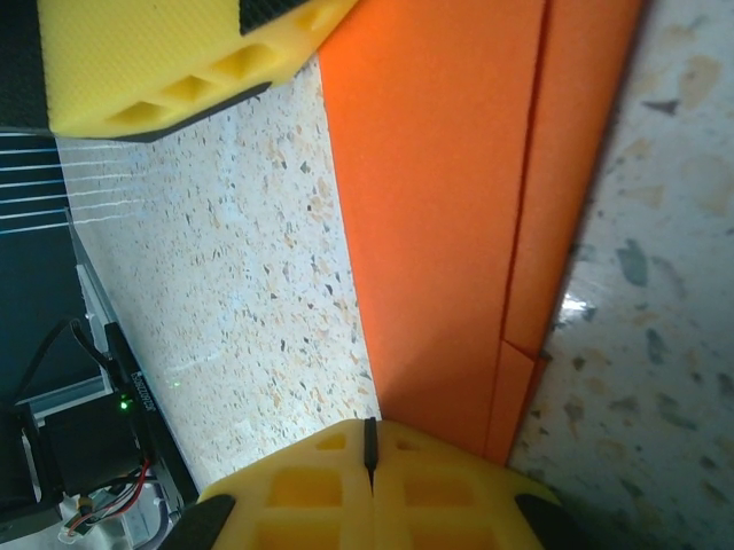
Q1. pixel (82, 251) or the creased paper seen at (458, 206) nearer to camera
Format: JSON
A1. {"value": "creased paper seen at (458, 206)"}

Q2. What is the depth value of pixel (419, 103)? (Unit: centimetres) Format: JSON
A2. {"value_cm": 6.2}

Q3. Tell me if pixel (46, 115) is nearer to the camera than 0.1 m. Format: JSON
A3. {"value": true}

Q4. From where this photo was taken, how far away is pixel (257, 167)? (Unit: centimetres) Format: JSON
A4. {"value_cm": 11.4}

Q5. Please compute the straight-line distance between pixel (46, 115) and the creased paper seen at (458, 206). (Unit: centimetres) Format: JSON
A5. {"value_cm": 7.1}

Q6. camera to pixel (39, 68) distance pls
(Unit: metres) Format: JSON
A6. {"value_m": 0.073}

